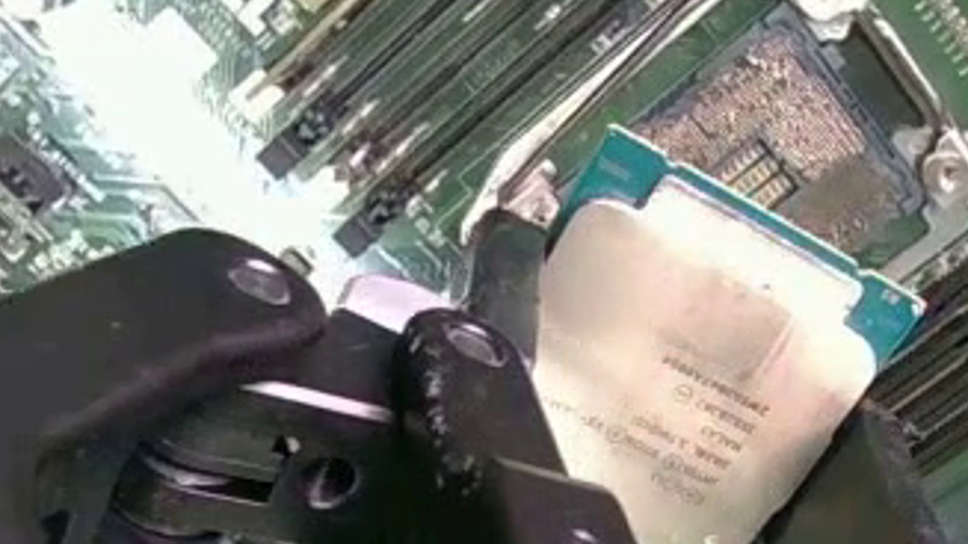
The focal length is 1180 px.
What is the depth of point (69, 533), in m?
0.087
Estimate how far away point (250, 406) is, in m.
0.100
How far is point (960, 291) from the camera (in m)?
0.257
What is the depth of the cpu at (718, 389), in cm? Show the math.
Actual span ≈ 4.2 cm
Edge pixels: (537, 281), (821, 451)
Apparent span = √((821 − 537)² + (451 − 281)²) = 331 px
Depth = focal length × actual span ÷ apparent span = 1180 × 4.2 ÷ 331 = 15.0 cm
